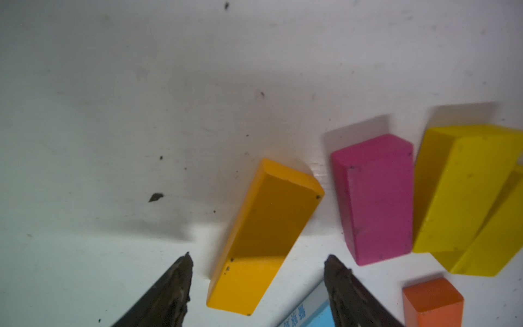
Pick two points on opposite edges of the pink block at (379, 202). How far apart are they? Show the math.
Actual size ≈ 6.3 cm
Opposite edges: (369, 139), (389, 258)
Apparent size = √((389 - 369)² + (258 - 139)²) = 121 px
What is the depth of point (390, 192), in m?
0.082
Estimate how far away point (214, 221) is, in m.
0.104
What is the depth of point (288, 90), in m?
0.075
